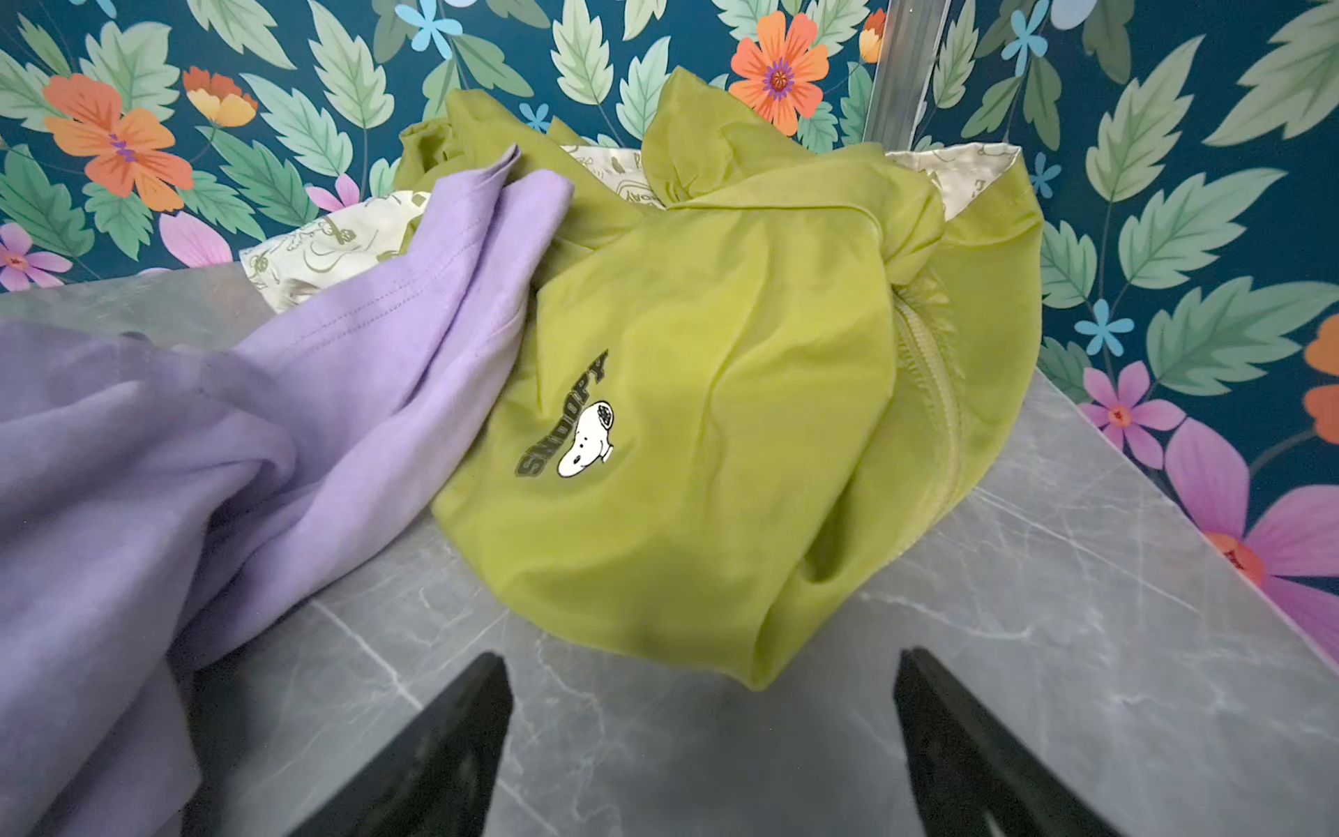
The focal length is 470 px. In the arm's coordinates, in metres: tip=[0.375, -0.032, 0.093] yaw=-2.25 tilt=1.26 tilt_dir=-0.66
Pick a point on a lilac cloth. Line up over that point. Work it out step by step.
Lilac cloth: pixel (206, 483)
Going straight down, the gripper lands at: (706, 760)
Offset right in the image ≈ -0.156 m
Offset up in the image ≈ 0.058 m
Image right, in the arm's axes = (cos(yaw), sin(yaw)) = (cos(-2.25), sin(-2.25)) = (-0.628, -0.778)
Image up, in the arm's axes = (-sin(yaw), cos(yaw)) = (0.778, -0.628)
Move = offset right * image right + offset up * image up = -0.156 * (-0.628, -0.778) + 0.058 * (0.778, -0.628) = (0.143, 0.085) m
Goal = tip + move = (0.375, -0.032) + (0.143, 0.085) = (0.518, 0.053) m
Length of the move = sqrt(0.143^2 + 0.085^2) = 0.166 m
Lined up to begin with (within 0.02 m)? 0.166 >= 0.02, so no
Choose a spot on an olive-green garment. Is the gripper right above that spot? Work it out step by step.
Olive-green garment: pixel (760, 402)
Going straight down, the gripper lands at: (706, 760)
Offset right in the image ≈ 0.023 m
Offset up in the image ≈ 0.086 m
Image right, in the arm's axes = (cos(yaw), sin(yaw)) = (cos(-2.25), sin(-2.25)) = (-0.628, -0.778)
Image up, in the arm's axes = (-sin(yaw), cos(yaw)) = (0.778, -0.628)
Move = offset right * image right + offset up * image up = 0.023 * (-0.628, -0.778) + 0.086 * (0.778, -0.628) = (0.052, -0.072) m
Goal = tip + move = (0.375, -0.032) + (0.052, -0.072) = (0.427, -0.104) m
Length of the move = sqrt(0.052^2 + (-0.072)^2) = 0.089 m
Lined up (within 0.02 m)? 0.089 >= 0.02, so no
